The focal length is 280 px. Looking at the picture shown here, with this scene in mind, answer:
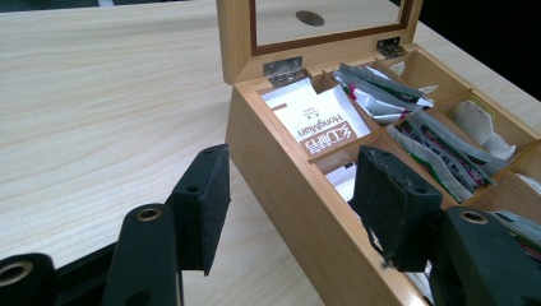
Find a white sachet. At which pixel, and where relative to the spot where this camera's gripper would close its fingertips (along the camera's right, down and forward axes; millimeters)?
(319,125), offset (26, -28, 89)

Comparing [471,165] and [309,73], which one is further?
[309,73]

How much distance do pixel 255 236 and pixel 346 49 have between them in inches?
7.07

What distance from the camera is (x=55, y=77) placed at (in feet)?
0.86

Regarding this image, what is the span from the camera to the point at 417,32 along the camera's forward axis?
50.9cm

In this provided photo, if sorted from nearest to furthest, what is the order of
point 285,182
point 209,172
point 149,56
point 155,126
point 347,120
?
1. point 209,172
2. point 285,182
3. point 347,120
4. point 155,126
5. point 149,56

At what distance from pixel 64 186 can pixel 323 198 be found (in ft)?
0.61

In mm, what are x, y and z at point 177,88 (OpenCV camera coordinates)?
(-96, -67, 288)

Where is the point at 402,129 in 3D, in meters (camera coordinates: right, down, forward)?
(0.102, -0.018, 0.214)

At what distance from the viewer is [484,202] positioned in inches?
8.64

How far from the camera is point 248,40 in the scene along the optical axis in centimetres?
19.0

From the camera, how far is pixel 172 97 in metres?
0.28

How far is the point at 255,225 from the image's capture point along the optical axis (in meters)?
0.21

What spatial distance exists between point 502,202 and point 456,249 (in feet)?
0.67

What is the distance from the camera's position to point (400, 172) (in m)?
0.08

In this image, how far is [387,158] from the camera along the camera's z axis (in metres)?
0.09

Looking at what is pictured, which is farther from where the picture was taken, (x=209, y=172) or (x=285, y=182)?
(x=285, y=182)

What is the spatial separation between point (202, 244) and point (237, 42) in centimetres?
15.0
